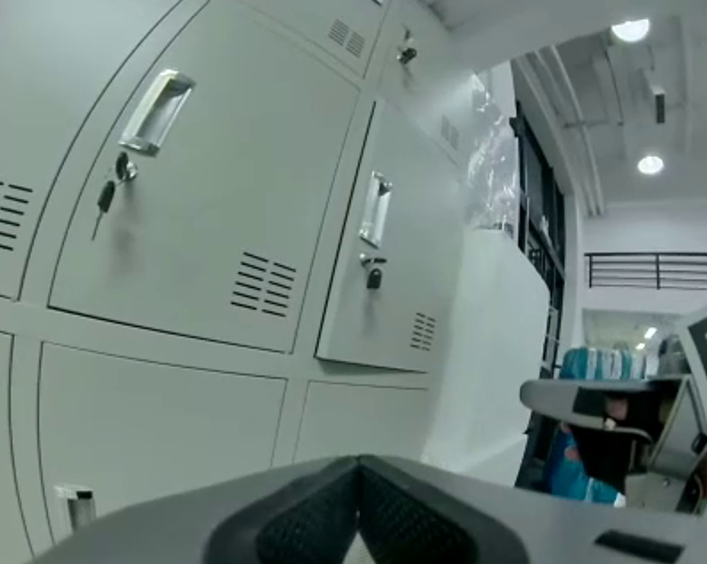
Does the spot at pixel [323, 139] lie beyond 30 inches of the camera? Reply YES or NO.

NO

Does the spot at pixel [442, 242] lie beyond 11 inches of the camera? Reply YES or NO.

YES

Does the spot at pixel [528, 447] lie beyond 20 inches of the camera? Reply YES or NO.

YES

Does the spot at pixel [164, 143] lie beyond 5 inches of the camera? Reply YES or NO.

YES

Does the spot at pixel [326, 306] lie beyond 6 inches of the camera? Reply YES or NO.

YES

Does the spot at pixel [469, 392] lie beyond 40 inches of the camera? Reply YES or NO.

NO

